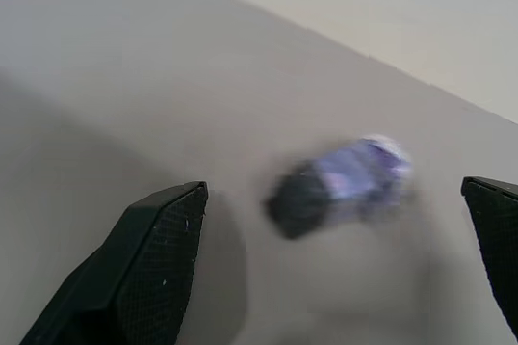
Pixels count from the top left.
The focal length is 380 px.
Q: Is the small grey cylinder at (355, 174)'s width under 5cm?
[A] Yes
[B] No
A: [A]
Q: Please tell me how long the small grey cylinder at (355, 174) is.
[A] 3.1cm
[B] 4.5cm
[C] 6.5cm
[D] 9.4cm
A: [B]
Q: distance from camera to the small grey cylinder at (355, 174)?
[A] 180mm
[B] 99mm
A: [B]
